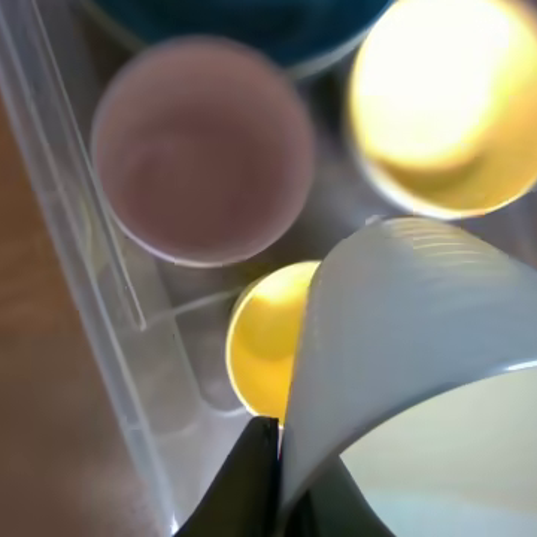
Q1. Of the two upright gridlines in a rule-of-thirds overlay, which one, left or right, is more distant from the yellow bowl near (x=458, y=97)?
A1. left

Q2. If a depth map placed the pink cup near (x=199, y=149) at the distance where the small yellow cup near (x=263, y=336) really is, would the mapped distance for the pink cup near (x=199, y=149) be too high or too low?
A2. too high

